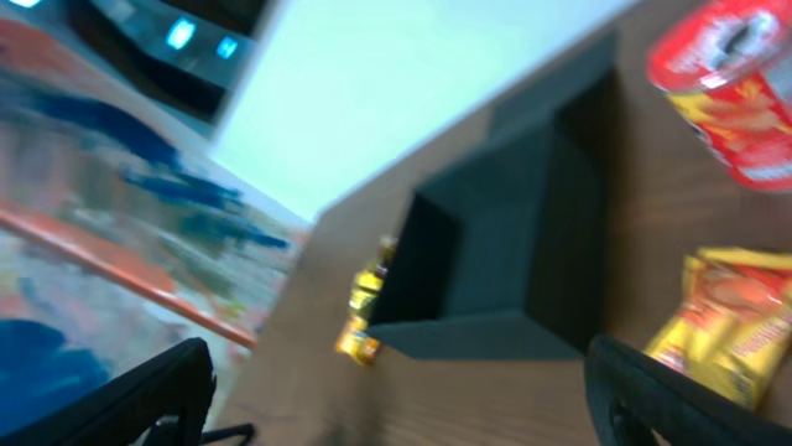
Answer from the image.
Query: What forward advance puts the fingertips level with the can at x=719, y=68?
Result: I'd say 14.1 centimetres.
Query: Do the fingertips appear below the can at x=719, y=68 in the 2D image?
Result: Yes.
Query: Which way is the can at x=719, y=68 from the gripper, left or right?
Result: right
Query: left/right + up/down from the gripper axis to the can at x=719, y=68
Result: Shift 16.2 centimetres right and 5.8 centimetres up.
